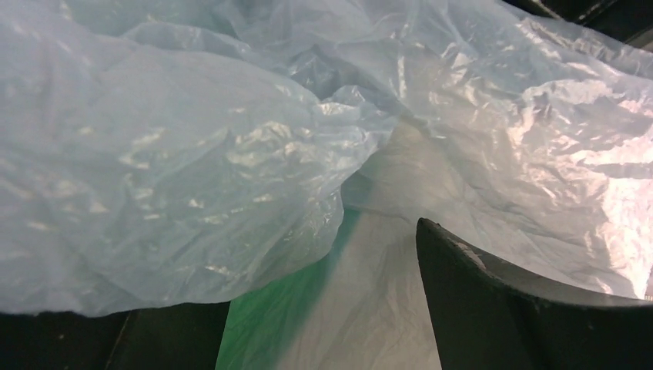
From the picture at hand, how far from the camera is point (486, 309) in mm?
82

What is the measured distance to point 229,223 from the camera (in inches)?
4.13

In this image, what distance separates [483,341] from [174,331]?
0.079 metres

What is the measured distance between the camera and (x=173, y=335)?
0.279 feet

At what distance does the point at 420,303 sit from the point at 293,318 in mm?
58

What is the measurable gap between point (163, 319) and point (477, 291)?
0.079 metres

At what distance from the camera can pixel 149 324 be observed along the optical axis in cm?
7.4

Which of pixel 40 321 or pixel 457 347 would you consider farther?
pixel 457 347

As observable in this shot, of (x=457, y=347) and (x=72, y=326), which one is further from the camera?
(x=457, y=347)

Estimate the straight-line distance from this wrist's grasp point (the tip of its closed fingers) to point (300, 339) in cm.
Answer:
5.1

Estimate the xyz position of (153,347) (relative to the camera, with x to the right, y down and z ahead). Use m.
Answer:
(-0.041, 0.037, 0.076)

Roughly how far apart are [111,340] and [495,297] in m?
0.081

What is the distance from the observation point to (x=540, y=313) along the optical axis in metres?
0.061

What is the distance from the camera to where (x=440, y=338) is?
11.7cm

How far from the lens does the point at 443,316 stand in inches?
4.44

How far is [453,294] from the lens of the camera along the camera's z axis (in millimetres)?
104

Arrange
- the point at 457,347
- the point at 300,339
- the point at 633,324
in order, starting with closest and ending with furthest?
1. the point at 633,324
2. the point at 457,347
3. the point at 300,339

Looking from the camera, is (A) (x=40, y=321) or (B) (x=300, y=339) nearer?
(A) (x=40, y=321)

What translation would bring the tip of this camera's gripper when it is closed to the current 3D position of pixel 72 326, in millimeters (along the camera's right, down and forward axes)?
(-39, 4, -97)

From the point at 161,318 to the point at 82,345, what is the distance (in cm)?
2.5

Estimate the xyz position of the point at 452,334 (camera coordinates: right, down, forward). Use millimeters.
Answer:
(38, 47, 105)

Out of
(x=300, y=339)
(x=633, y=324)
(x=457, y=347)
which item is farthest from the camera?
(x=300, y=339)

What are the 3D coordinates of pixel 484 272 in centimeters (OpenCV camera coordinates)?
(4.0, 2.3, 8.7)

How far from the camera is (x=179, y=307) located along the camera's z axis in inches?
3.49

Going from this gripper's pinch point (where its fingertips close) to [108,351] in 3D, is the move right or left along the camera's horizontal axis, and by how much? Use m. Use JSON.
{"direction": "left", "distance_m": 0.039}

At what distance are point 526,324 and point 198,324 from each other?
8.8cm
